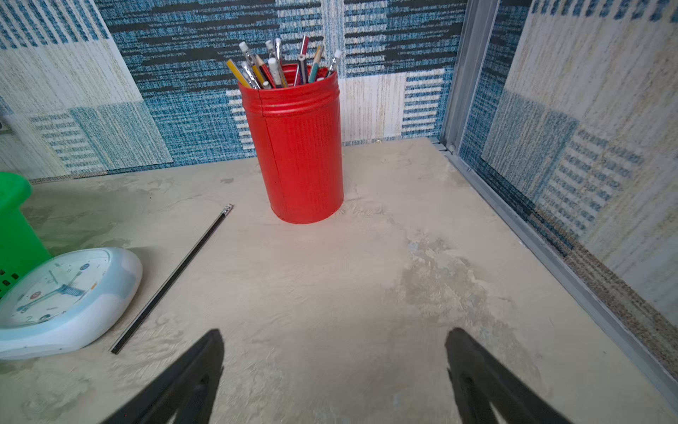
To line the gripper up with the thin dark stick, it needs to move 176 millimetres left.
Right now, the white clock is 270 millimetres from the gripper tips.
Along the tool axis, the thin dark stick sits beyond the tool tip by 148 millimetres.
